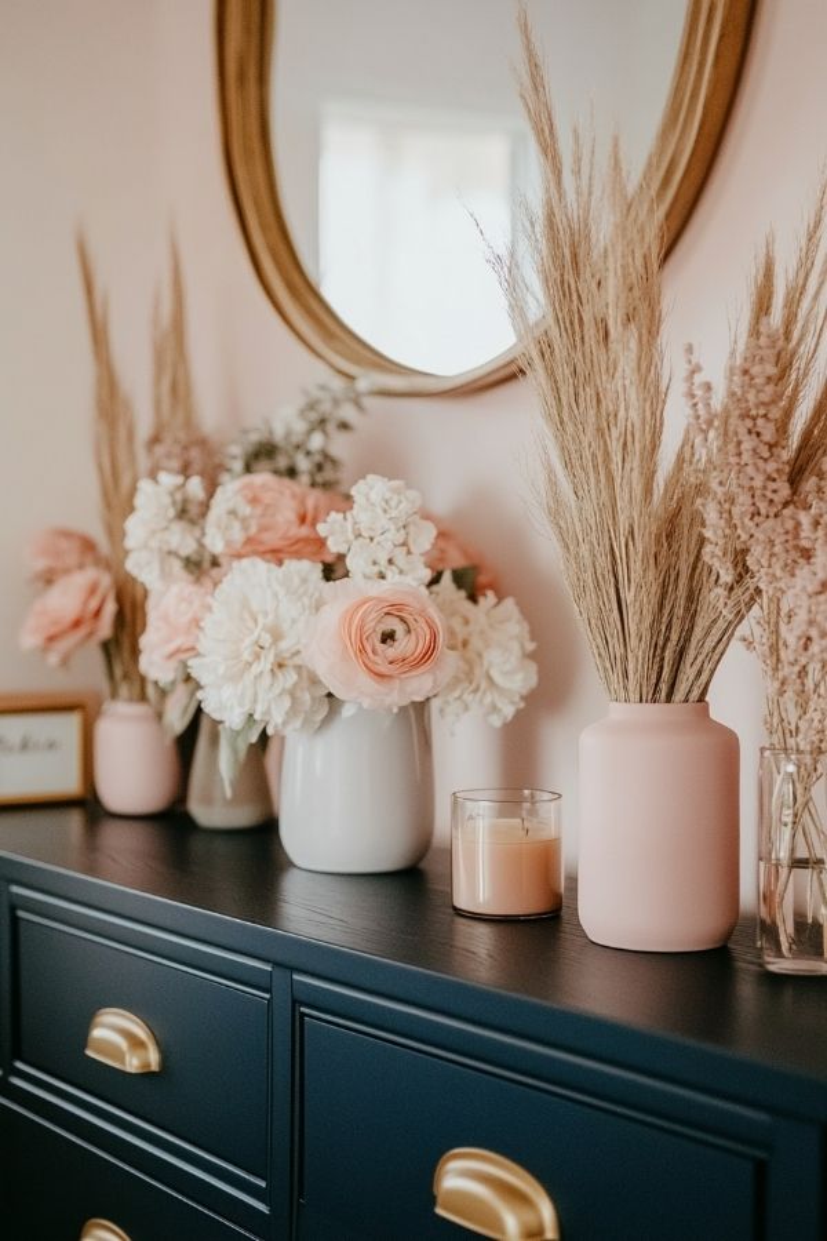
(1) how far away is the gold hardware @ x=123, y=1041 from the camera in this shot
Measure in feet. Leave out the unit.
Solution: 5.9
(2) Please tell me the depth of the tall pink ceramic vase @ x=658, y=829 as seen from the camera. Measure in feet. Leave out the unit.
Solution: 5.2
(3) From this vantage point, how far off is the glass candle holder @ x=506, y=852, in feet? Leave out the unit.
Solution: 5.5
